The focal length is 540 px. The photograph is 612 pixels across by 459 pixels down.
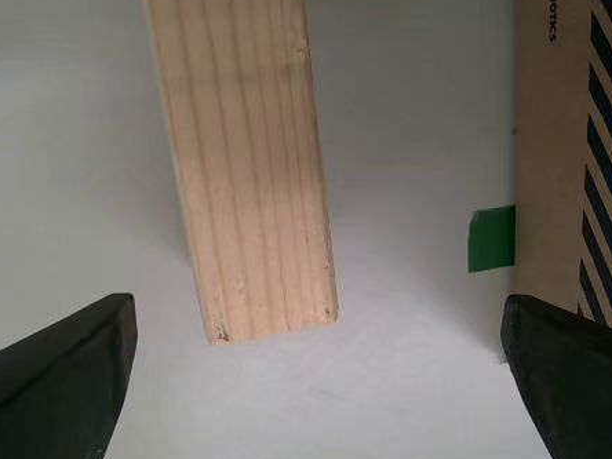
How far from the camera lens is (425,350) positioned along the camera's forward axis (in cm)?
23.1

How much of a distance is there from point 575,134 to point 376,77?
0.068 m

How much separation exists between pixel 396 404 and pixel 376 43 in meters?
0.148

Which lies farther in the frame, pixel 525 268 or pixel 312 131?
pixel 525 268

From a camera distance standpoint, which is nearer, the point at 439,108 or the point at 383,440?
the point at 439,108

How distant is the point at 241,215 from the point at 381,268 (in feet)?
0.316

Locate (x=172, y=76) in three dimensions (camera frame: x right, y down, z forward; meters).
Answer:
(-0.031, -0.035, 0.123)

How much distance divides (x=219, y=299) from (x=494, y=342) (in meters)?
0.147

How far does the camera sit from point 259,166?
132 mm

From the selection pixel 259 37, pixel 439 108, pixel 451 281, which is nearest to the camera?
pixel 259 37

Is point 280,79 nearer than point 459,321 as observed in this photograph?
Yes

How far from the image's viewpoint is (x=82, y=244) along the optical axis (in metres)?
0.186

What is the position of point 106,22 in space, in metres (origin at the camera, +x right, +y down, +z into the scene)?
(-0.065, -0.067, 0.171)

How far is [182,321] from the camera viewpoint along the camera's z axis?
0.203 meters

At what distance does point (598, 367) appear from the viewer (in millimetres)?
82

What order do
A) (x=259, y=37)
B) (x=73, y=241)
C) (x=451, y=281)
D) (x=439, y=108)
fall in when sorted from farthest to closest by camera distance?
(x=451, y=281) → (x=439, y=108) → (x=73, y=241) → (x=259, y=37)

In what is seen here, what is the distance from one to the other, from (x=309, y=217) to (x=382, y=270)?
0.087 meters

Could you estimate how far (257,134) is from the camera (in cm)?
13.0

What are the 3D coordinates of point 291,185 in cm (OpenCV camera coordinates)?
(-0.4, -1.1, 13.5)

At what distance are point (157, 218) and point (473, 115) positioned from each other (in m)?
0.124

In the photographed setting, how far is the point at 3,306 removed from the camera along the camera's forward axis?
0.606 ft

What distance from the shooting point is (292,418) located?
22.5 cm

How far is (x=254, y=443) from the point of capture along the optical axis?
0.224 meters
